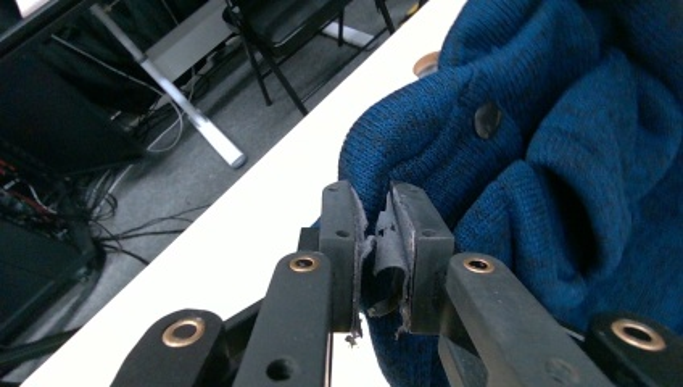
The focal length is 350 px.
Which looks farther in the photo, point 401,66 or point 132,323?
point 401,66

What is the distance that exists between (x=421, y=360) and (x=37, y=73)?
164.6 centimetres

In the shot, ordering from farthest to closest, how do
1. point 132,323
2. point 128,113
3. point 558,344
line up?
point 128,113 > point 132,323 > point 558,344

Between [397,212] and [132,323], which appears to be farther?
[132,323]

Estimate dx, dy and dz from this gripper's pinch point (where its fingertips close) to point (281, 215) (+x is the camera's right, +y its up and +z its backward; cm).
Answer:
(-7.0, -1.4, -23.4)

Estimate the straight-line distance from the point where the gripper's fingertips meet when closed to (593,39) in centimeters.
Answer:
9.8

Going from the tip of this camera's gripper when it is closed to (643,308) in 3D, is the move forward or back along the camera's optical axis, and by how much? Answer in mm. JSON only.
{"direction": "forward", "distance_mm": 37}

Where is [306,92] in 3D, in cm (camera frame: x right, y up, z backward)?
(-15.8, 45.8, -158.5)

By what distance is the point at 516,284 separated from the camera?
6.4 cm

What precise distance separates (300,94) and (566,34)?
155.4 centimetres

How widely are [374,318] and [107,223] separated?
1.850m

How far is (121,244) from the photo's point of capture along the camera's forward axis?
4.861 ft

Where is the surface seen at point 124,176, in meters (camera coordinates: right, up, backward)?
(-1.093, 0.087, -1.752)

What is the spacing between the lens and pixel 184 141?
173.3cm

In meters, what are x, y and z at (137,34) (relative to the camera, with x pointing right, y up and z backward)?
(-1.005, 0.784, -1.709)

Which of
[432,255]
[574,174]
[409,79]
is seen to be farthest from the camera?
[409,79]

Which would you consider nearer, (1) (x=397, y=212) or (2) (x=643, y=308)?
(1) (x=397, y=212)

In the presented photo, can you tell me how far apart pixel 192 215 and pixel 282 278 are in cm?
148.6

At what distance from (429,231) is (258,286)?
263 mm

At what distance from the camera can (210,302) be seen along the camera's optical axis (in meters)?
0.320

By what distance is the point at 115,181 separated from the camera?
1.747 meters

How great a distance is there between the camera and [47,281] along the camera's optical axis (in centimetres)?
131.2

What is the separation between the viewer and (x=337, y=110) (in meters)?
0.404

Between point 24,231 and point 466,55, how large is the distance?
1.568 metres

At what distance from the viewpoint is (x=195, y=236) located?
374mm

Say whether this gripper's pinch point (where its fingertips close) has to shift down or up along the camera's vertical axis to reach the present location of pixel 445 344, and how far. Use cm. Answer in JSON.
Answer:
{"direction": "down", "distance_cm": 2.3}

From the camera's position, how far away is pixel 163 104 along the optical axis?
192.4 cm
